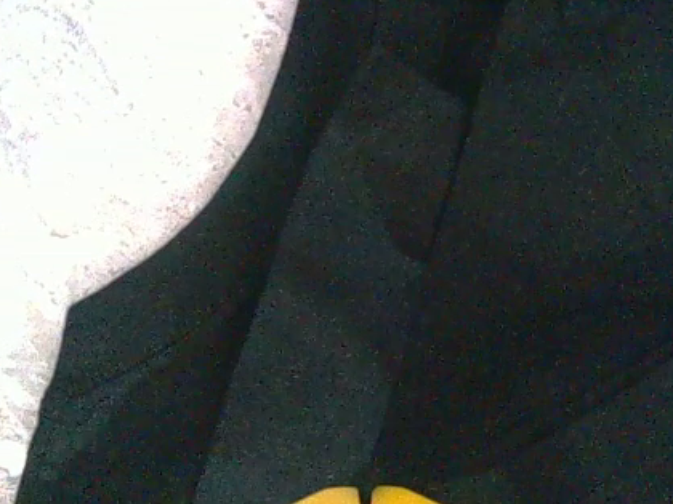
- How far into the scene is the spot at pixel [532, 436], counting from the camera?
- Roughly 15.7 centimeters.
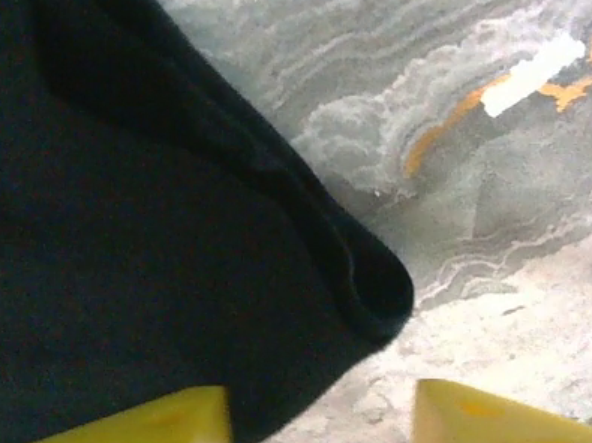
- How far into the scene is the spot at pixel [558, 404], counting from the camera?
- Roughly 12.5 centimeters.
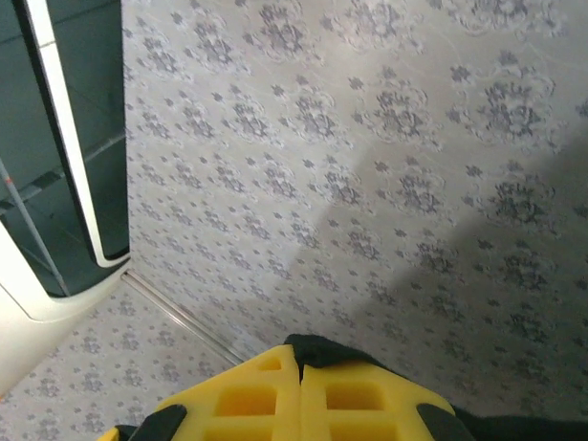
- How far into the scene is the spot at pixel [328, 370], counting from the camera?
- Roughly 7.6 centimeters.
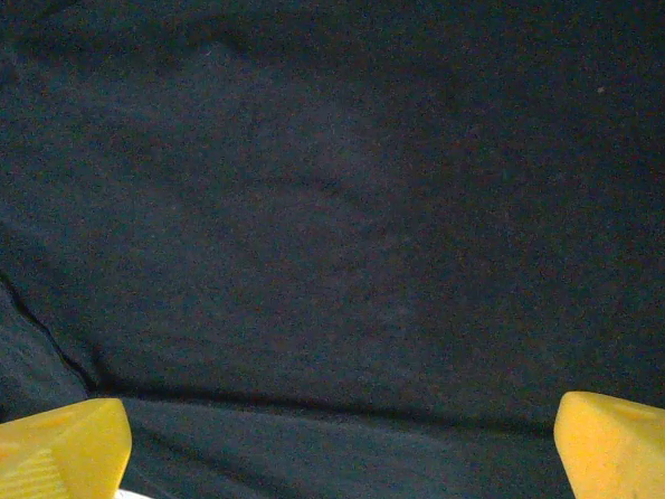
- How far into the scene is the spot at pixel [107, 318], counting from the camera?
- Roughly 30.1 centimeters.
